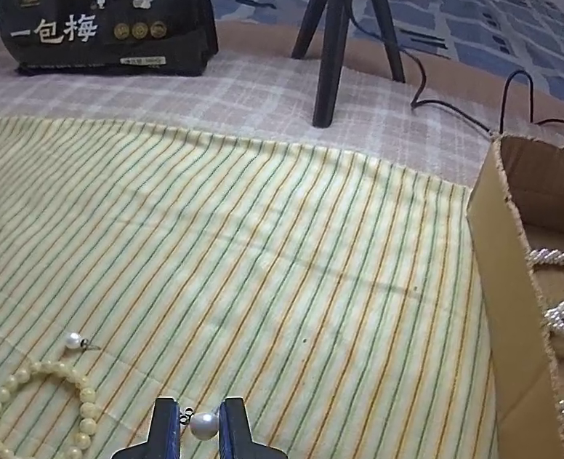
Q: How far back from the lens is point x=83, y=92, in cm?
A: It's roughly 38.9 centimeters from the lens.
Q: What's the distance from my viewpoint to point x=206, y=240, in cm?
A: Somewhere near 25.4 centimeters.
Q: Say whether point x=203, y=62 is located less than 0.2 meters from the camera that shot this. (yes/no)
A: No.
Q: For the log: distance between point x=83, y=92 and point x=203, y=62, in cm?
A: Around 12.0 centimeters, point to point.
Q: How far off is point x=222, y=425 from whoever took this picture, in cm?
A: Roughly 10.2 centimeters.
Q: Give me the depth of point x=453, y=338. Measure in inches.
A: I'd say 8.6 inches.
